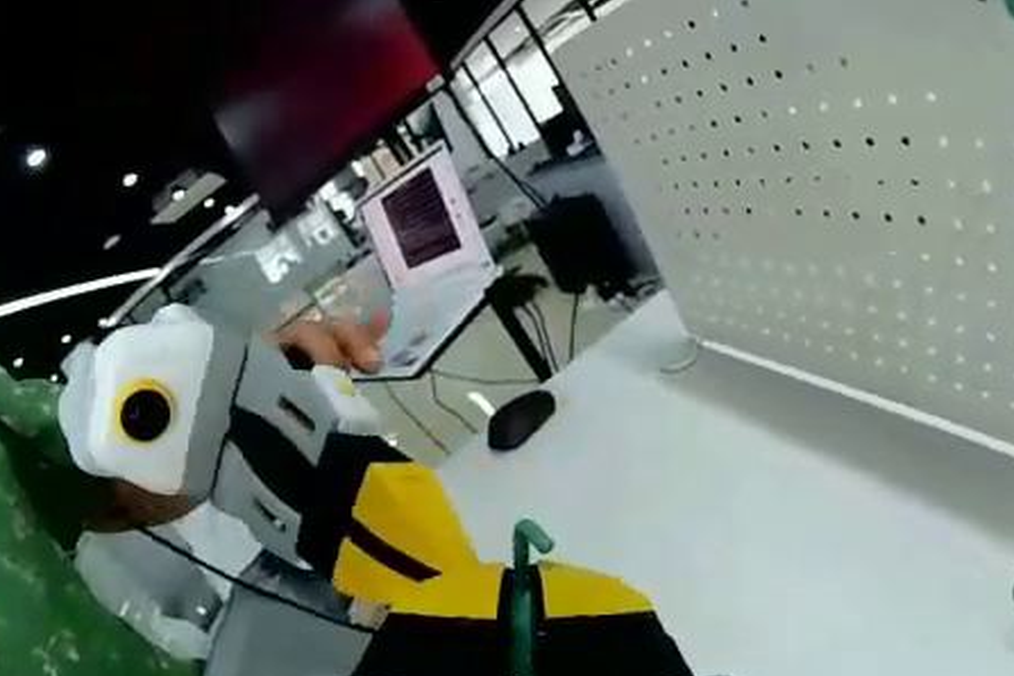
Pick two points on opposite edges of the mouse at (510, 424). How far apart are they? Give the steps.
True size ≈ 9.9 cm
Endpoints: (489, 446), (546, 390)
Size in pixels = √((546 − 489)² + (446 − 390)²) = 80 px
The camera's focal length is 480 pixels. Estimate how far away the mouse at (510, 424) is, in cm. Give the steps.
Distance from the camera = focal length × true size ÷ size in pixels = 480 × 9.9 ÷ 80 = 59.4 cm
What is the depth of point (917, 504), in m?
0.241
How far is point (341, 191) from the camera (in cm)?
516.7
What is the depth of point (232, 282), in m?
5.078
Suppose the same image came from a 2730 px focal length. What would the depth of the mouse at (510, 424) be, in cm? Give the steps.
Distance from the camera = focal length × true size ÷ size in pixels = 2730 × 9.9 ÷ 80 = 337.8 cm
